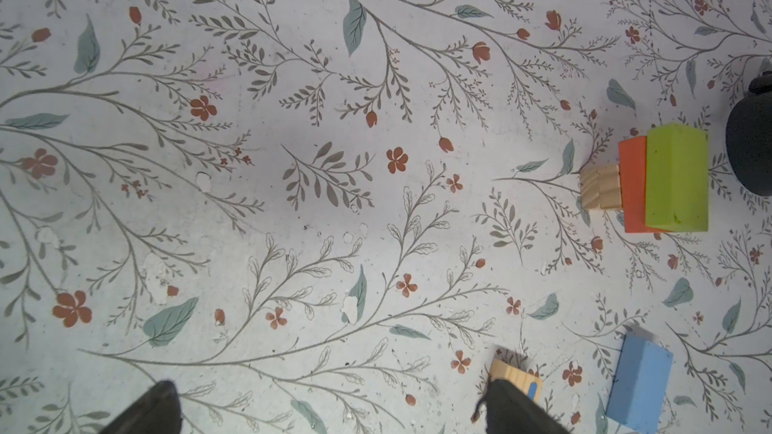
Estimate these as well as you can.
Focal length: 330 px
1. Report the depth value at the green block at (677, 143). (in mm) Roughly is fine. Just the number.
199
2. I'm curious how long the green block at (677, 143) is. (in mm) Roughly is fine. Just the number.
61
